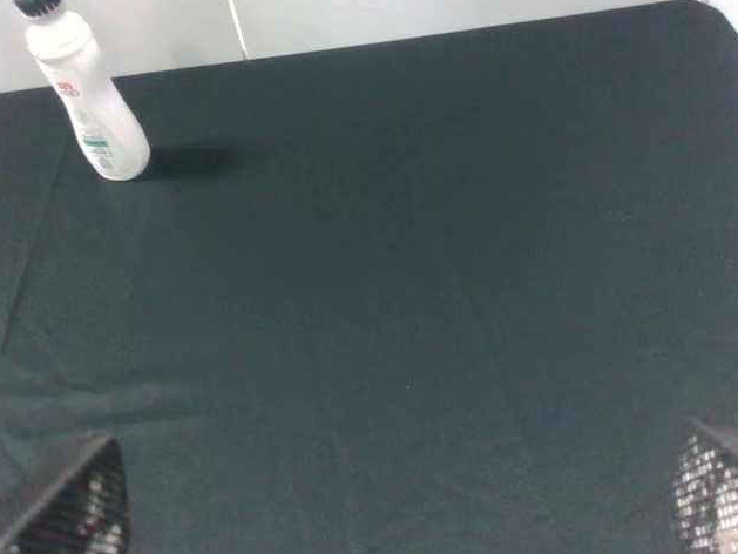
At which pixel can you see the white bottle, and how far away, in inches? Not visible? Then just say skip.

(87,107), 19.7in

